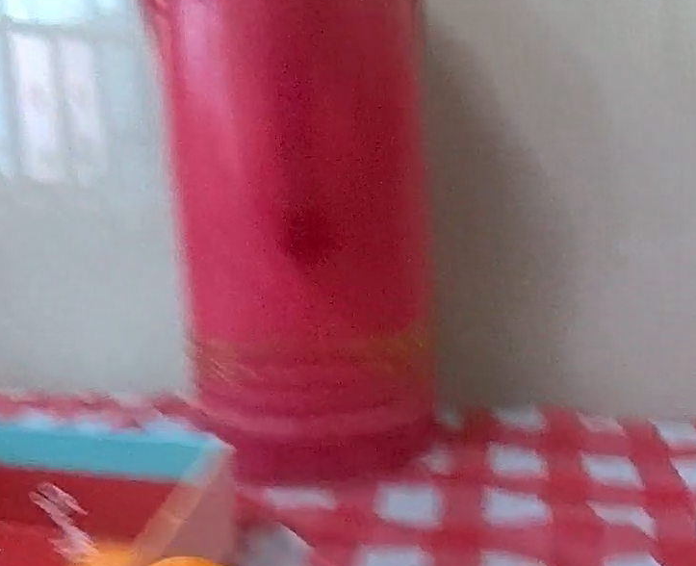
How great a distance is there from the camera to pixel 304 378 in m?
0.353

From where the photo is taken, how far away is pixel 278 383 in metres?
0.355

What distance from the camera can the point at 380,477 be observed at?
36.8 cm

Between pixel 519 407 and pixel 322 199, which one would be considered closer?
pixel 322 199

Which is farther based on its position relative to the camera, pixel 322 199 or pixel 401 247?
pixel 401 247

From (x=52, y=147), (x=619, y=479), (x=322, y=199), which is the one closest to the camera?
(x=322, y=199)

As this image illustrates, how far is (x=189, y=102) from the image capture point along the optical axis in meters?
0.346

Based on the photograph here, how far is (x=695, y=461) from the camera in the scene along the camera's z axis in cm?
37.7

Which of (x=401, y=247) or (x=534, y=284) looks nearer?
(x=401, y=247)

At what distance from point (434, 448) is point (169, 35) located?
0.876ft

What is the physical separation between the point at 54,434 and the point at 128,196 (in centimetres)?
25.5

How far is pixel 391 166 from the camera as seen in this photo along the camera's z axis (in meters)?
0.353

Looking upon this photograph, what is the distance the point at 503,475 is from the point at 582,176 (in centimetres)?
20.4

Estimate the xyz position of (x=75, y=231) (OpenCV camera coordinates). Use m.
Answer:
(-0.209, -0.045, 0.533)

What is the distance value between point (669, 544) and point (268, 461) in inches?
8.12

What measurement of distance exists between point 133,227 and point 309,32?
265mm

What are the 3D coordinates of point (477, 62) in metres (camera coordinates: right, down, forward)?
(0.089, -0.146, 0.453)

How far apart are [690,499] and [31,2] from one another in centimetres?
56.6

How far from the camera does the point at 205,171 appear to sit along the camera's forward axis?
34.9cm

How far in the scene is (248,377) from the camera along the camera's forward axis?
1.181ft

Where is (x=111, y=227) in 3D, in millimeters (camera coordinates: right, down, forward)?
(-177, -46, 525)

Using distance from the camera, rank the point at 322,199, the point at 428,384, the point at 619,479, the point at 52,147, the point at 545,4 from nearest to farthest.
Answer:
the point at 322,199 < the point at 619,479 < the point at 428,384 < the point at 545,4 < the point at 52,147

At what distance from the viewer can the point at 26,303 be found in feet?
1.816
